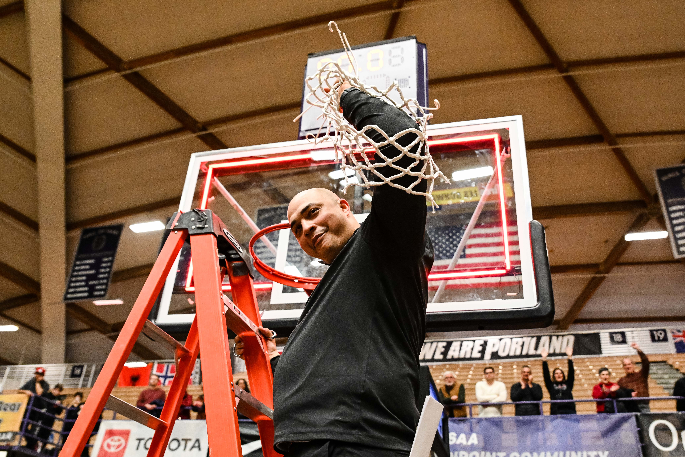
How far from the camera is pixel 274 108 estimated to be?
8.87 meters

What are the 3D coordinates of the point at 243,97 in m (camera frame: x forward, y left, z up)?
(8.69, 1.60, 2.10)

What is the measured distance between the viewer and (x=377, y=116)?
4.99 ft

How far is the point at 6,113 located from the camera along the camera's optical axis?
885 cm

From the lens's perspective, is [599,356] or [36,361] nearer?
[599,356]

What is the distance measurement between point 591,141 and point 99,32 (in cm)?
798

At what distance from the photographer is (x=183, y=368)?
1984 millimetres

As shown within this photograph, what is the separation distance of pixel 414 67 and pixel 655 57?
18.2 ft

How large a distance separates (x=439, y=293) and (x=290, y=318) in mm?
845

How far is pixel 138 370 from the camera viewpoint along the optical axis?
40.6ft

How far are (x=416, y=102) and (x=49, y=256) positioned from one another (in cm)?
1043

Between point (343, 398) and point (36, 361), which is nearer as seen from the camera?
point (343, 398)

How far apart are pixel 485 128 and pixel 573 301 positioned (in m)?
11.7

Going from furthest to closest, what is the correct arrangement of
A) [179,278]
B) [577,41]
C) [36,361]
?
[36,361]
[577,41]
[179,278]

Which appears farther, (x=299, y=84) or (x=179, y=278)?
(x=299, y=84)

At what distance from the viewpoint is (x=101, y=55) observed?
26.1 feet

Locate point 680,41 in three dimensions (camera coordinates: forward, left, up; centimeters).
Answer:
(751, -470, 260)

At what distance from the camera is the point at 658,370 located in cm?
1020

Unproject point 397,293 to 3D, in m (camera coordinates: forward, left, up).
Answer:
(1.51, -0.15, -0.18)

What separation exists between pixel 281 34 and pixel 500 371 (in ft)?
24.4

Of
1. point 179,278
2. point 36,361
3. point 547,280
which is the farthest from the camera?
point 36,361

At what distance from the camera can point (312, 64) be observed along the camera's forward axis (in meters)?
4.38

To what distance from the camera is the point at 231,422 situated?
142cm
